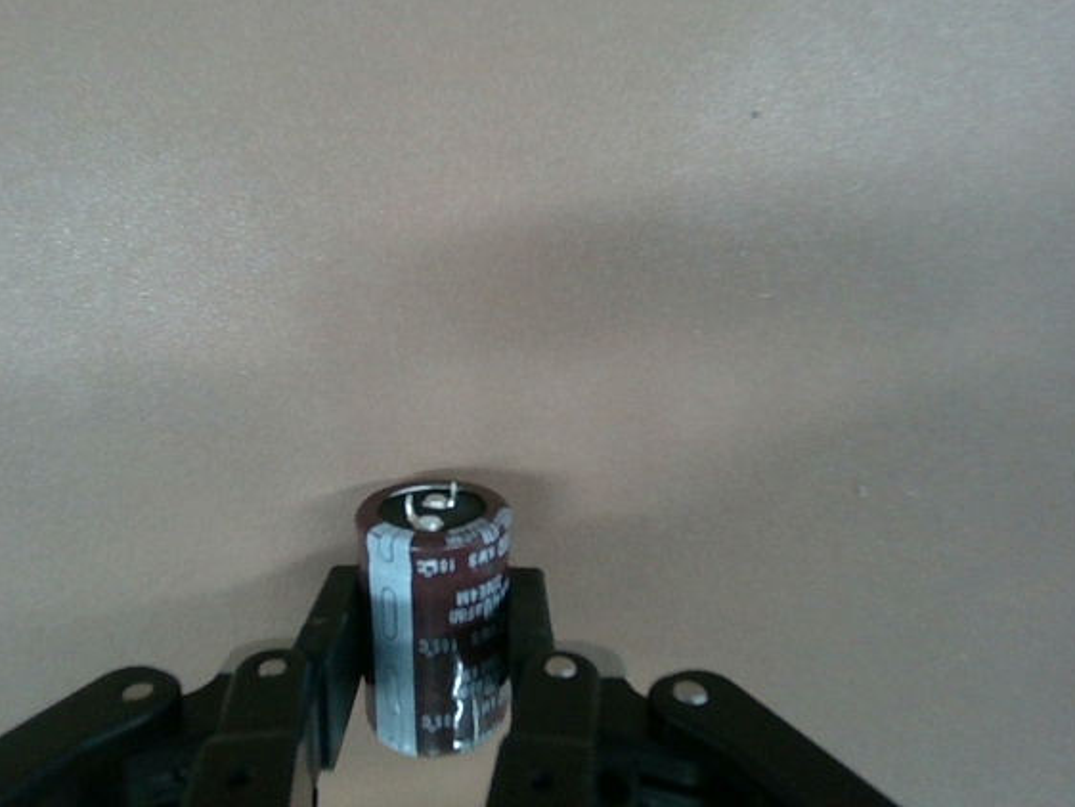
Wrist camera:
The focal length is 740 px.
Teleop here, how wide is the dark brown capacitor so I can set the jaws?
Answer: Measured across, the dark brown capacitor comes to 1.0 inches.
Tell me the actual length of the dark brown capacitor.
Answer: Measured end to end, the dark brown capacitor is approximately 2.1 inches.
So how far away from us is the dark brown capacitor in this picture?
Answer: The camera sees the dark brown capacitor at a depth of 5.3 inches.
